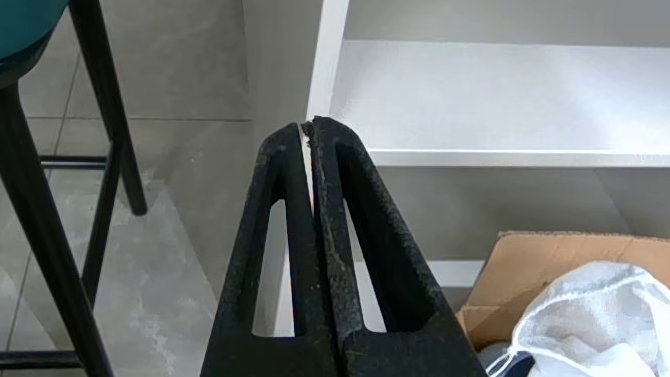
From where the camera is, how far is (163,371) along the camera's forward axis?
865mm

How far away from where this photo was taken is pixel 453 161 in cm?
56.6

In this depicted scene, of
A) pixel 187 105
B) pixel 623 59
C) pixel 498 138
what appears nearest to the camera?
pixel 498 138

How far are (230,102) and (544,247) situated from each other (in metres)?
0.77

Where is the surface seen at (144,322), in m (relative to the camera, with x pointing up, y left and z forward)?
(-0.192, 0.275, 0.911)

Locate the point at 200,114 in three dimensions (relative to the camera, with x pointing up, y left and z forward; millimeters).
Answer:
(146, 265, 1242)

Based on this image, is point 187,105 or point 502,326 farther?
point 187,105

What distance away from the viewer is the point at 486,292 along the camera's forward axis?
0.71 meters

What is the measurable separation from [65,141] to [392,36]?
2.393 ft

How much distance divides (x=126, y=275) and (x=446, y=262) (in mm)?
471

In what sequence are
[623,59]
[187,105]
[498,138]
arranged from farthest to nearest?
[187,105]
[623,59]
[498,138]

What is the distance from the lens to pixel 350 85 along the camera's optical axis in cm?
60.8

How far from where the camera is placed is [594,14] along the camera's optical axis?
763 mm

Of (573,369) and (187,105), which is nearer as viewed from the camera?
(573,369)

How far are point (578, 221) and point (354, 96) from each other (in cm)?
55.4

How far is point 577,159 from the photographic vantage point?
589mm

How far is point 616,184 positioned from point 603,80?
1.383 feet

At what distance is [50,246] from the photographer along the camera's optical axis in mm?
596

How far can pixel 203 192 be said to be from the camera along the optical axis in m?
1.10

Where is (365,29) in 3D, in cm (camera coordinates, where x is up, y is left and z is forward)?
(16.8, -3.0, 68.5)

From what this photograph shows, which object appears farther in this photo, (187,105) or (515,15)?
(187,105)

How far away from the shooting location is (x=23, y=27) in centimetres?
43.5

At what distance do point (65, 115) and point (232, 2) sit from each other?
538 millimetres
